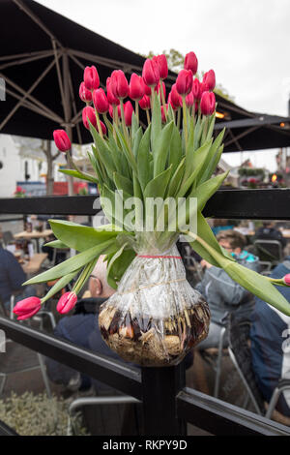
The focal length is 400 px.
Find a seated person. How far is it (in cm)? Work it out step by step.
Position in the image: (86, 332)
Endpoints: (72, 390), (103, 257)
Apparent size = sqrt((103 - 72)^2 + (390 - 257)^2) = 137 px
Real size ≈ 85.4 cm
Distance from the camera = focal length * real size / apparent size = 400 * 85.4 / 137 = 249.3 cm
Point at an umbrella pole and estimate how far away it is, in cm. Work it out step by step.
Position in the image: (68, 112)
Endpoints: (65, 53), (71, 195)
Apparent size = sqrt((71 - 65)^2 + (195 - 53)^2) = 142 px
Real size ≈ 149.3 cm
Distance from the camera = focal length * real size / apparent size = 400 * 149.3 / 142 = 420.6 cm
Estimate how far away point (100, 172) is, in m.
1.311
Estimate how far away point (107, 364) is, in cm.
161.7
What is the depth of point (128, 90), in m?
1.216
